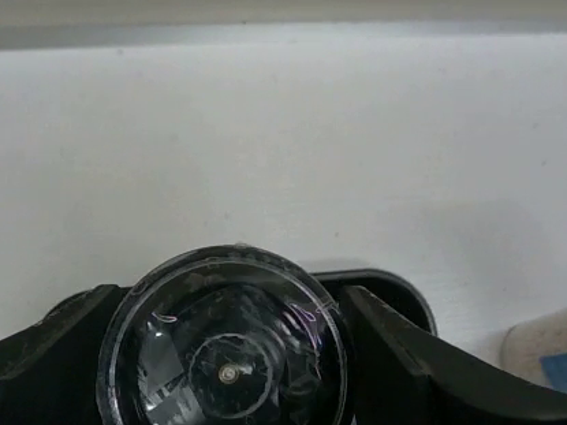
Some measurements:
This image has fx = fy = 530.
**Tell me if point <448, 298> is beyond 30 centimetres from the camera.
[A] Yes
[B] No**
A

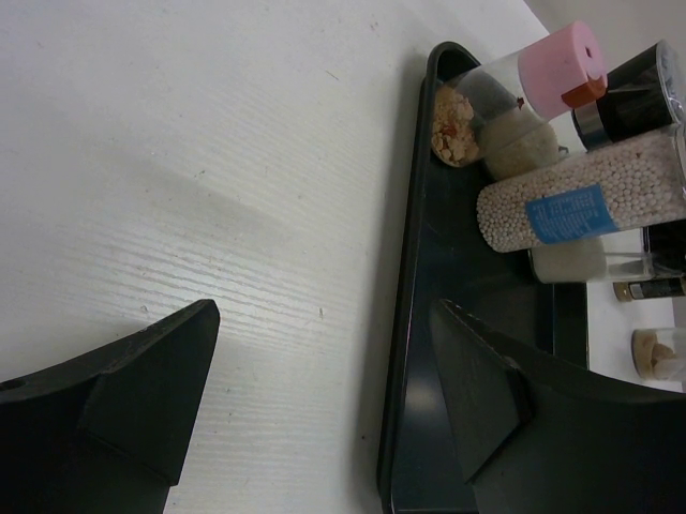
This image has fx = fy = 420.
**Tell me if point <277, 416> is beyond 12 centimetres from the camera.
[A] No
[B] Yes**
B

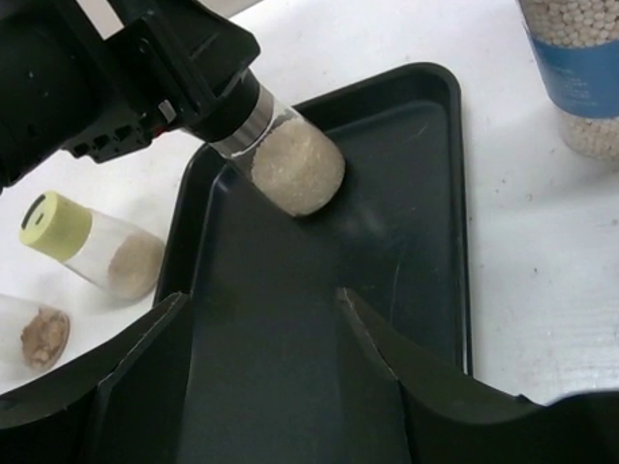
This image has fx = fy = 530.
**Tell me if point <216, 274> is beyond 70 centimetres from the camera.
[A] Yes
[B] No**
B

